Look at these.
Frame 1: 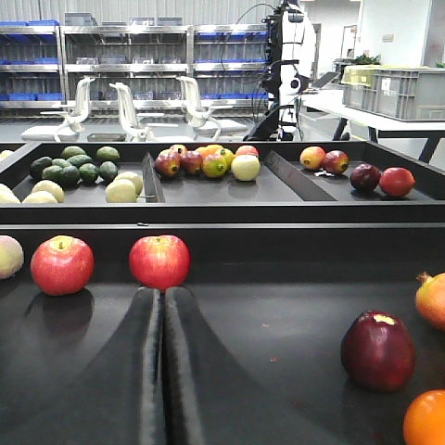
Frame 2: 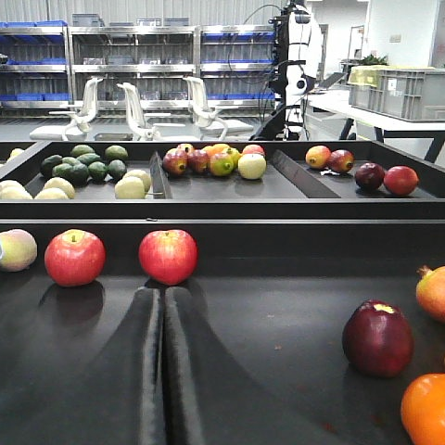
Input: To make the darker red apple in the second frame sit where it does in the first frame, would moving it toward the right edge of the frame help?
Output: no
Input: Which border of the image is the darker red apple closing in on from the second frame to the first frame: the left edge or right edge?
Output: left edge
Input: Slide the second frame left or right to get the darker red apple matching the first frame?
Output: left
